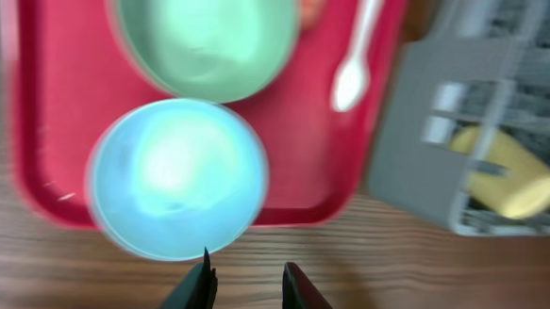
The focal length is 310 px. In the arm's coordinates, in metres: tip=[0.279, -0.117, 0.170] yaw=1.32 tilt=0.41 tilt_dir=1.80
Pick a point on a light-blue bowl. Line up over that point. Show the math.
Light-blue bowl: at (177, 179)
Going straight down, the gripper lands at: (173, 160)
Gap right in the picture: about 0.003 m
Gap up in the picture: about -0.016 m
Picture right, in the arm's axes = (cos(yaw), sin(yaw)) = (cos(1.32), sin(1.32)) = (0.248, 0.969)
Picture up, in the arm's axes = (-sin(yaw), cos(yaw)) = (-0.969, 0.248)
Move = gap right * picture right + gap up * picture up = 0.003 * (0.248, 0.969) + (-0.016) * (-0.969, 0.248) = (0.016, -0.001) m
Target = tip + move = (0.279, -0.117) + (0.016, -0.001) = (0.295, -0.118) m
Distance to move = sqrt(0.016^2 + (-0.001)^2) = 0.016 m
Lined up to begin with (within 0.02 m)? 0.016 < 0.02, so yes
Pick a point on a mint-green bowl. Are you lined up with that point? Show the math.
Mint-green bowl: at (206, 42)
Going straight down, the gripper lands at: (173, 160)
Gap right in the picture: about 0.032 m
Gap up in the picture: about 0.090 m
Picture right, in the arm's axes = (cos(yaw), sin(yaw)) = (cos(1.32), sin(1.32)) = (0.248, 0.969)
Picture up, in the arm's axes = (-sin(yaw), cos(yaw)) = (-0.969, 0.248)
Move = gap right * picture right + gap up * picture up = 0.032 * (0.248, 0.969) + 0.090 * (-0.969, 0.248) = (-0.079, 0.053) m
Target = tip + move = (0.279, -0.117) + (-0.079, 0.053) = (0.200, -0.064) m
Distance to move = sqrt((-0.079)^2 + 0.053^2) = 0.095 m
Lined up (within 0.02 m)? 0.095 >= 0.02, so no
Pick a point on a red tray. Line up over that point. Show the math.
Red tray: at (50, 141)
Going straight down, the gripper lands at: (173, 160)
Gap right in the picture: about -0.086 m
Gap up in the picture: about 0.016 m
Picture right, in the arm's axes = (cos(yaw), sin(yaw)) = (cos(1.32), sin(1.32)) = (0.248, 0.969)
Picture up, in the arm's axes = (-sin(yaw), cos(yaw)) = (-0.969, 0.248)
Move = gap right * picture right + gap up * picture up = -0.086 * (0.248, 0.969) + 0.016 * (-0.969, 0.248) = (-0.037, -0.079) m
Target = tip + move = (0.279, -0.117) + (-0.037, -0.079) = (0.242, -0.196) m
Distance to move = sqrt((-0.037)^2 + (-0.079)^2) = 0.087 m
Lined up to begin with (within 0.02 m)? 0.087 >= 0.02, so no
